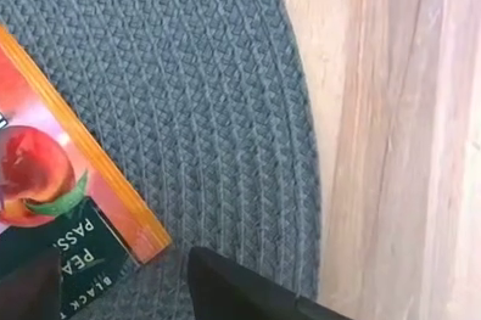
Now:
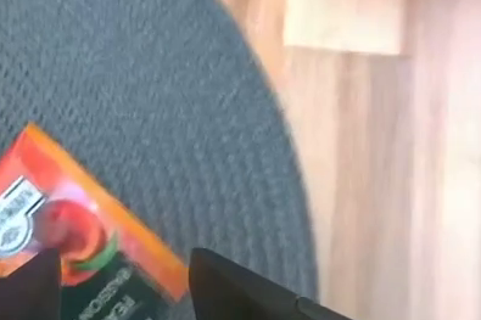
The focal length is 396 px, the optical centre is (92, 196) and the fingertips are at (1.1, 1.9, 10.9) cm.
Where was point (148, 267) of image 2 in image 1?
[117, 219]
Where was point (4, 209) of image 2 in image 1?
out of view
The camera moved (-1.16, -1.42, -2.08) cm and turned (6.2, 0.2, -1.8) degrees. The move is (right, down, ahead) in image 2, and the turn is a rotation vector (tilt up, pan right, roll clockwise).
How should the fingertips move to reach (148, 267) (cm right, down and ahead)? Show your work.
In image 1: (117, 219)
Lens distortion: small
Corrected for the turn = (117, 219) rotated by (-6.2, -0.2, 1.8) degrees = (114, 263)
Disparity in x = 114 - 148 = -34 px
Pixels from centre = 114 - 92 = 22 px
Depth = (focal length * move right - pixels from centre * move ahead) / disparity = (396 * (-1.16) - 22 * (-2.08)) / (-34) = (-459.36 - (-45.76)) / (-34) = -413.6 / (-34) = 12.2 cm
Right of the camera = (x - centre x) * depth / focal length = (148 - 92) * 12.2 / 396 = 1.7 cm
Down from the camera = (y - centre y) * depth / focal length = (267 - 196) * 12.2 / 396 = 2.2 cm
From the fingertips = (right, down, depth) - fingertips = (1.7, 2.2, 12.2) - (1.1, 1.9, 10.9) = (0.6, 0.3, 1.3) cm
Between the fingers? maybe
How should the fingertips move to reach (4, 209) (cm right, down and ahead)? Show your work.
In image 1: out of view, so can't triangulate
Depth ≈ 13.2 cm
Right of the camera = (x - centre x) * depth / focal length = (4 - 92) * 13.2 / 396 = -2.9 cm
Down from the camera = (y - centre y) * depth / focal length = (209 - 196) * 13.2 / 396 = 0.4 cm
From the fingertips = (right, down, depth) - fingertips = (-2.9, 0.4, 13.2) - (1.1, 1.9, 10.9) = (-4.0, -1.5, 2.3) cm
Between the fingers? no
